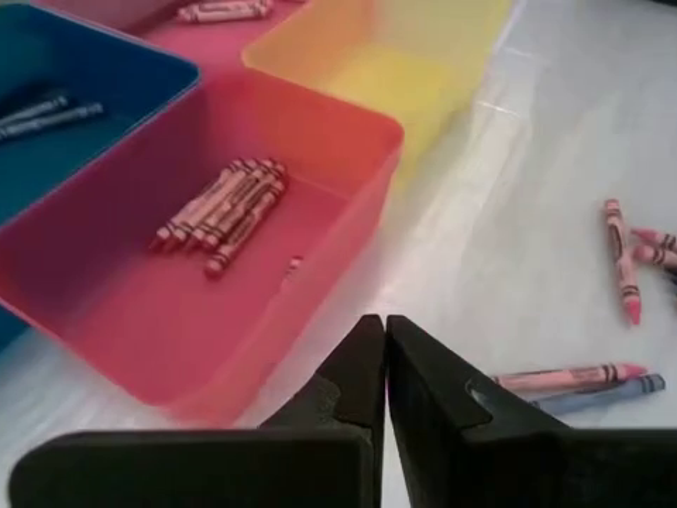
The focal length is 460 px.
Question: Give me the range from the camera to the spot at pixel <363, 83>.
Answer: 15.5 in

Question: Is the red tray @ <169, 268> more distant from the camera than 5 in? Reply YES or NO.
Answer: YES

Question: Tell me how far into the scene the spot at pixel <439, 146> sits, measured from the camera.
Answer: 13.7 in

